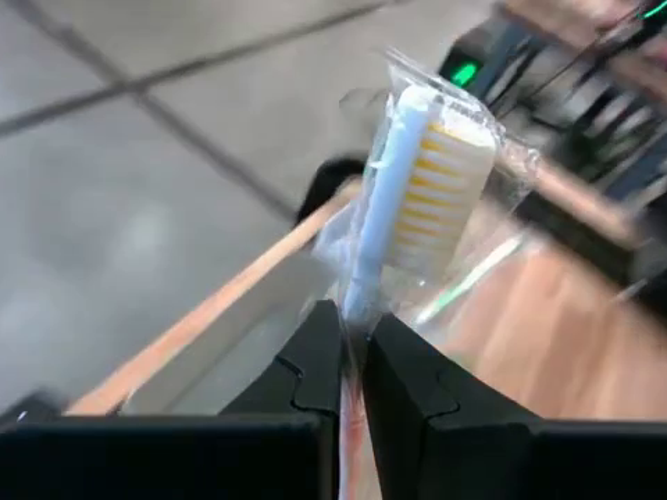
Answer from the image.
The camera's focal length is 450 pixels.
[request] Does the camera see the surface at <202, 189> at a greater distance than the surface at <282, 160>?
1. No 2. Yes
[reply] 1
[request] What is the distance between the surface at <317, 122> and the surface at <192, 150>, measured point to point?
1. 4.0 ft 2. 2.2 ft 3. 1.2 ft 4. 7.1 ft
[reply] 2
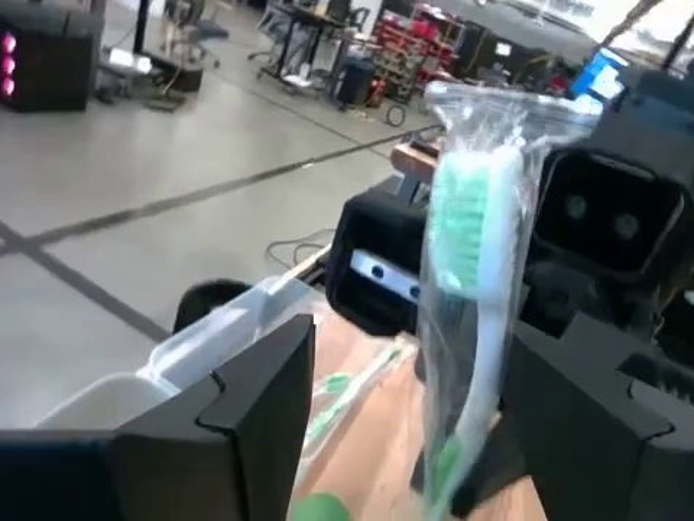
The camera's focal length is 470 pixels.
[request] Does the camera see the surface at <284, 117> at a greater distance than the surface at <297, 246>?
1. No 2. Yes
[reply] 2
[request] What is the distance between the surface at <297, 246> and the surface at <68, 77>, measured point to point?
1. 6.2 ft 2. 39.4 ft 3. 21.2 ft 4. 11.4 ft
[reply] 1
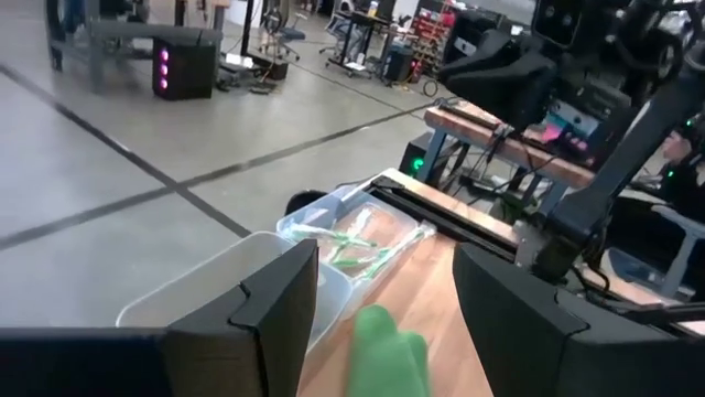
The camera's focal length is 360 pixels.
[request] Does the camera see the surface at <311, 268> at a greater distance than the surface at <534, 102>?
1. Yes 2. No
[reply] 2
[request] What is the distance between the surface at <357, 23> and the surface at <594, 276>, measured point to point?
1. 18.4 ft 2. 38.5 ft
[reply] 1
